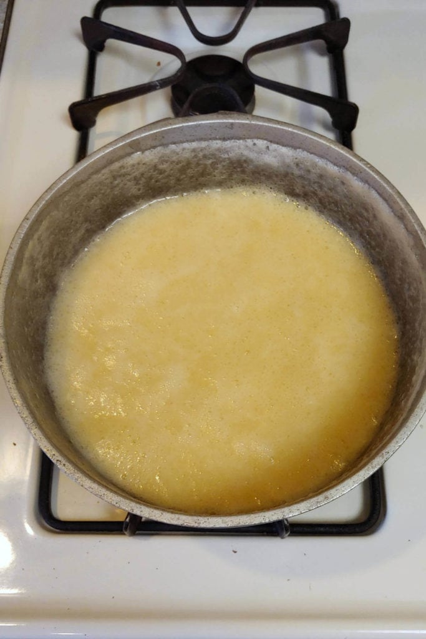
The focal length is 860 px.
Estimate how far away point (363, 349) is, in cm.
62.9
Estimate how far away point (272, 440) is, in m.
0.597
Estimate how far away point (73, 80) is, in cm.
69.1
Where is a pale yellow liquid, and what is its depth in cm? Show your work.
Pixel: (222, 352)
Edges: (46, 360), (396, 345)
Size in pixels = sqrt((396 - 46)^2 + (360 - 345)^2) = 350 px
Real size ≈ 25.5 cm
Distance = focal length * real size / size in pixels = 860 * 25.5 / 350 = 62.7 cm
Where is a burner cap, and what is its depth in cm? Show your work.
Pixel: (213, 86)
Edges: (171, 91), (252, 82)
Size in pixels = sqrt((252 - 171)^2 + (91 - 82)^2) = 81 px
Real size ≈ 6.3 cm
Distance = focal length * real size / size in pixels = 860 * 6.3 / 81 = 66.9 cm
